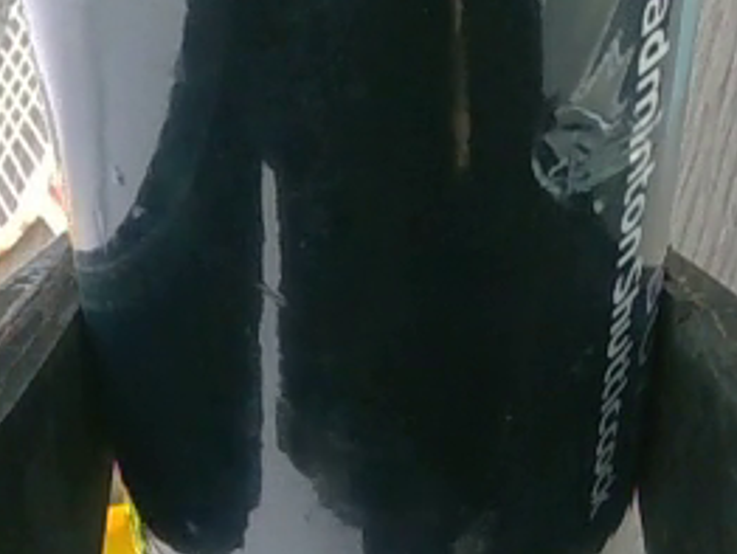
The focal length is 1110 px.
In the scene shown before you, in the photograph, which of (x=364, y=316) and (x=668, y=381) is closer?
(x=364, y=316)

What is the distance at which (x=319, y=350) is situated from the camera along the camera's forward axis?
0.317ft

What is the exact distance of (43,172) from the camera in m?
0.45

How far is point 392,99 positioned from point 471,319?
2.3cm

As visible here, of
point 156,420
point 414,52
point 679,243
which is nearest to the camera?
point 414,52

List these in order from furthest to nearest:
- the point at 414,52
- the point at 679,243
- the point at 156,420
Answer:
the point at 679,243, the point at 156,420, the point at 414,52

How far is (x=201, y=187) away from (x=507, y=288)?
0.089 ft

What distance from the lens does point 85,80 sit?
3.56 inches

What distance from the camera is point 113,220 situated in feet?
0.32

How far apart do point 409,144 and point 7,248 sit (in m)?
0.42

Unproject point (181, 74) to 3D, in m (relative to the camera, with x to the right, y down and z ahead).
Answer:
(-0.014, -0.015, 0.083)

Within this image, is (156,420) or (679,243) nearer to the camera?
(156,420)

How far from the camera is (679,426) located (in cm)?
11.3

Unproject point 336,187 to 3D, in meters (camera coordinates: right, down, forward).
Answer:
(-0.002, -0.007, 0.086)

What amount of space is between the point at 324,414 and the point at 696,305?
4.1 centimetres

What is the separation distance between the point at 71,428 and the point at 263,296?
0.04 metres

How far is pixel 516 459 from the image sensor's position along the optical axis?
108mm

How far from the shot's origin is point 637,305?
10.8 cm

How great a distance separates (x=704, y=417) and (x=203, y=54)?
58 millimetres

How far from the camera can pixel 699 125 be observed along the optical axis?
27.9cm

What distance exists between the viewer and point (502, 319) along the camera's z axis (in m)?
0.10

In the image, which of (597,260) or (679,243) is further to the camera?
(679,243)

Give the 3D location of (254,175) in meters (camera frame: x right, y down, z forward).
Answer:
(-0.009, -0.008, 0.087)
